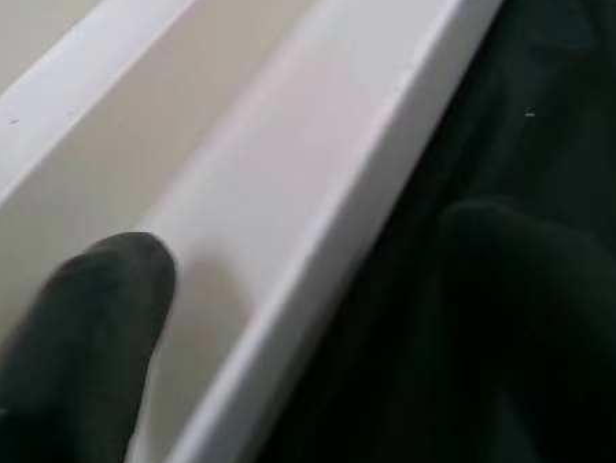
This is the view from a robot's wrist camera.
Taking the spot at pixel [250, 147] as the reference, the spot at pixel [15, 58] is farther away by 3.6cm.
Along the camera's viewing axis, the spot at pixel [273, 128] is 14.3cm out.
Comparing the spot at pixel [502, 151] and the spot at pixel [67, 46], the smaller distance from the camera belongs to the spot at pixel [502, 151].
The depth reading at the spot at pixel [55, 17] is 18.4cm.
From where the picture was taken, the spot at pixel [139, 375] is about 6.8cm away.
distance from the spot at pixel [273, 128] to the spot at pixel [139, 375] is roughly 8.9cm
